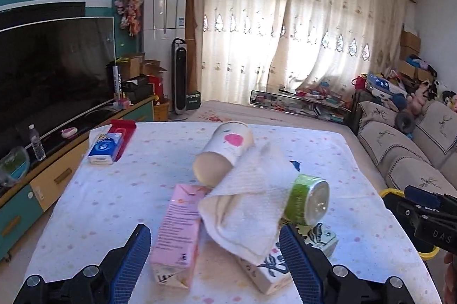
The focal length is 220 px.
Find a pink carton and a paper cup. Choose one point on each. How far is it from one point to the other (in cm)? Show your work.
Pink carton: at (174, 253), depth ≈ 18.1 cm
Paper cup: at (230, 140), depth ≈ 25.9 cm
Difference in the image plane ≈ 12.6 cm
Depth difference = 25.9 − 18.1 = 7.8 cm
Distance = √(difference in the image plane² + depth difference²) = √(12.6² + 7.8²) = 14.8 cm
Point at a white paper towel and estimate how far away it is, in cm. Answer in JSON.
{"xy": [242, 211], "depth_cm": 21.4}
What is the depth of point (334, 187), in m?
0.349
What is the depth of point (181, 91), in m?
2.383
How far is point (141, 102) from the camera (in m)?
1.884
